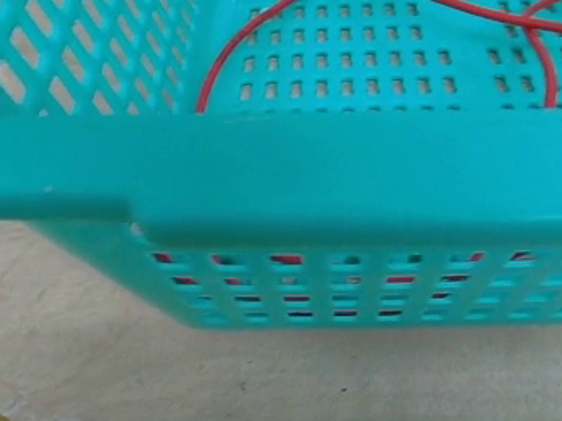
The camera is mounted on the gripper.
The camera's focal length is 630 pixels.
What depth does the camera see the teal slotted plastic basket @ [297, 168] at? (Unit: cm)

~6.5 cm

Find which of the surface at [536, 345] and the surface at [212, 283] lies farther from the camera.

the surface at [536, 345]

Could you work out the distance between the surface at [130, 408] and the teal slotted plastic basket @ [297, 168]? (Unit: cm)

~11.8 cm

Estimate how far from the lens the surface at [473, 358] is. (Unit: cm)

~16.0 cm

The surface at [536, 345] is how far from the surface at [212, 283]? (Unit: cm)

~9.1 cm

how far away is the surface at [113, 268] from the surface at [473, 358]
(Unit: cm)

~9.5 cm

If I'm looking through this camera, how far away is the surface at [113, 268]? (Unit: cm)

~12.0 cm

